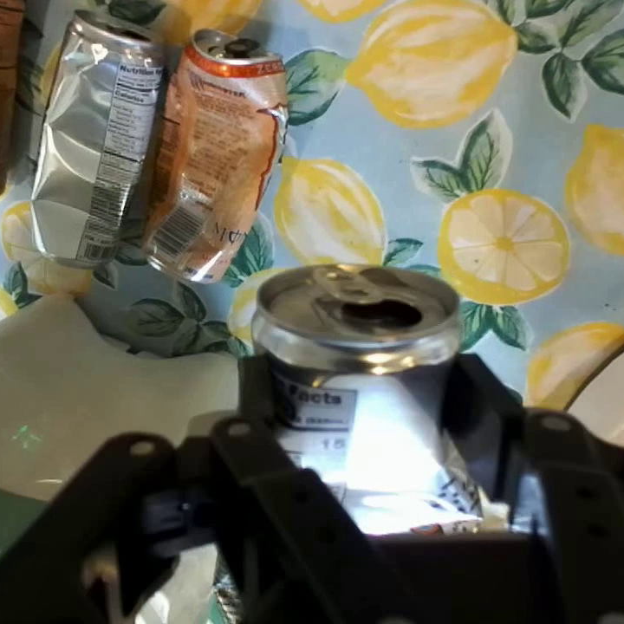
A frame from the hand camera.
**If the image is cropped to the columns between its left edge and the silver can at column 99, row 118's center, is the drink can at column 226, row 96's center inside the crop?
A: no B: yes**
A

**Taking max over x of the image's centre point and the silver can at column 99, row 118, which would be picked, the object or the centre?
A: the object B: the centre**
B

